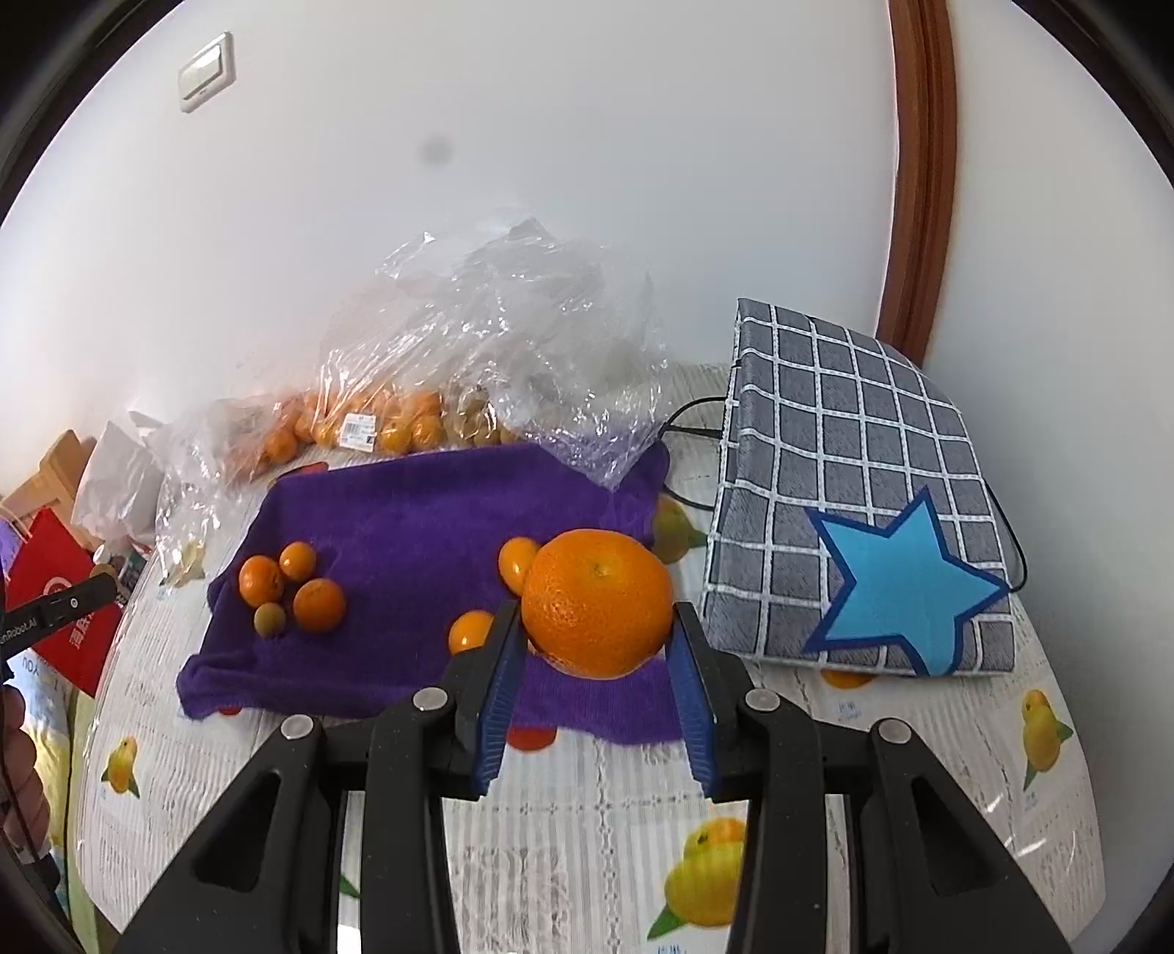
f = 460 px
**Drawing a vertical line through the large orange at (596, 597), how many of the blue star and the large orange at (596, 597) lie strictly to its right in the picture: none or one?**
one

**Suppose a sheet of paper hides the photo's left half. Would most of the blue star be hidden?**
no

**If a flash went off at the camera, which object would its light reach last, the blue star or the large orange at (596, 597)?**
the blue star

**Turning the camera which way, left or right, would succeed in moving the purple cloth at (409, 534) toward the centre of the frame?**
left

